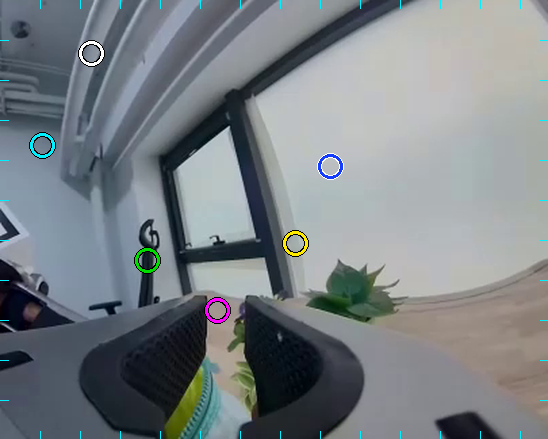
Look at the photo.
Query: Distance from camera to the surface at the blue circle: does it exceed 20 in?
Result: Yes
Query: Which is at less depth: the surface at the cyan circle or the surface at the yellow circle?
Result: surface at the yellow circle
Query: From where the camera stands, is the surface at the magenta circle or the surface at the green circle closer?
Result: surface at the magenta circle
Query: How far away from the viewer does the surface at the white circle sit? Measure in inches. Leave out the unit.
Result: 21.2
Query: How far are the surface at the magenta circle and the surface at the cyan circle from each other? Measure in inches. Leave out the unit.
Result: 102.7
